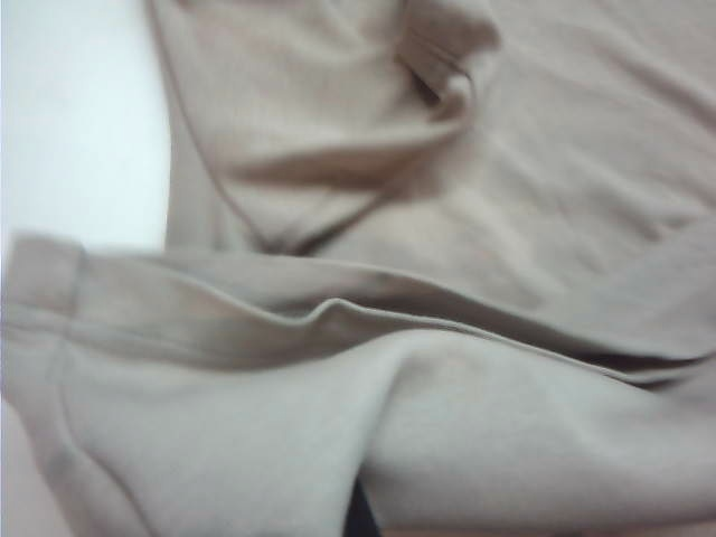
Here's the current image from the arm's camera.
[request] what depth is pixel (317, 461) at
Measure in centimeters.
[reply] 12.5 cm
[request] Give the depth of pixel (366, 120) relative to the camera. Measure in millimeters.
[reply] 217 mm
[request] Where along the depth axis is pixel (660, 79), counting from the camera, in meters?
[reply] 0.258 m
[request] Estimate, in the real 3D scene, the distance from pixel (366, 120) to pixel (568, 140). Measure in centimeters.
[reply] 9.7 cm
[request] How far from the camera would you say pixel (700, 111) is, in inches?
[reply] 10.2 in
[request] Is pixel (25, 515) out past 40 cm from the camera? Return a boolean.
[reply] False
